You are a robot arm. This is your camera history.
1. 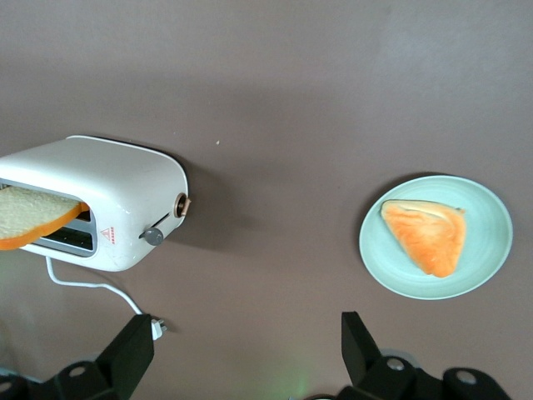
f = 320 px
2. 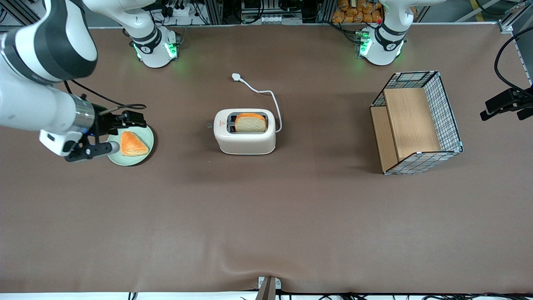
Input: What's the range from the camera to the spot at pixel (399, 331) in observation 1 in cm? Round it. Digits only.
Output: 55
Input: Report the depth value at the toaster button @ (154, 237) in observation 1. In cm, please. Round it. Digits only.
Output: 40
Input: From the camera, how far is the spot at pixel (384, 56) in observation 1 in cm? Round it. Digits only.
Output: 40
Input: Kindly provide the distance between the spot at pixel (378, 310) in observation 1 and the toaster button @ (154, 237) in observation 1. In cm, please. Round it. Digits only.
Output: 38
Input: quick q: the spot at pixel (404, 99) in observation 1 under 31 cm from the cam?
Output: no
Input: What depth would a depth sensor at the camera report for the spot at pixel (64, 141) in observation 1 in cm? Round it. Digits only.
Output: 48
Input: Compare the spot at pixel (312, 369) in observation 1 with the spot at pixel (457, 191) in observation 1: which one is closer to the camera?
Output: spot at pixel (457, 191) in observation 1
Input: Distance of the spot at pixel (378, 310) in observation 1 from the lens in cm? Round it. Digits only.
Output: 54
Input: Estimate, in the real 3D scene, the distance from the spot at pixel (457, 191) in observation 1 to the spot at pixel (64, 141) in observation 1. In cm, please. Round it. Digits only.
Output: 58
